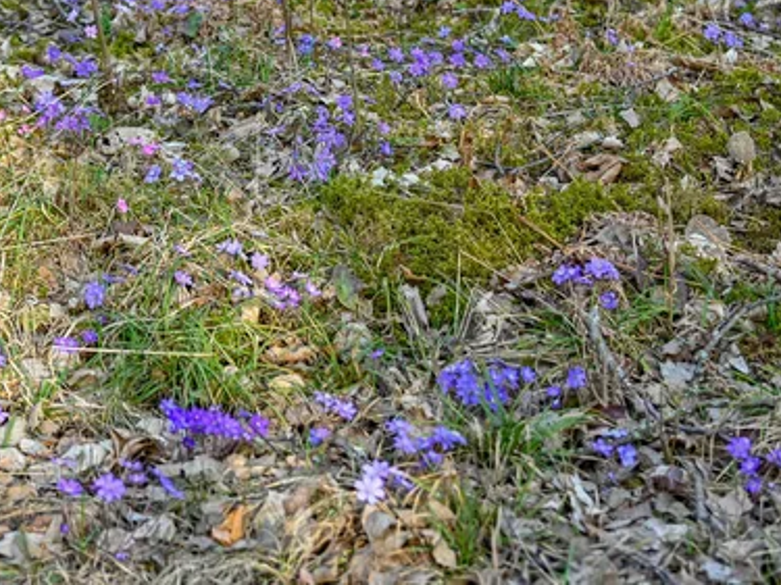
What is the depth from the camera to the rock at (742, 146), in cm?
412.1
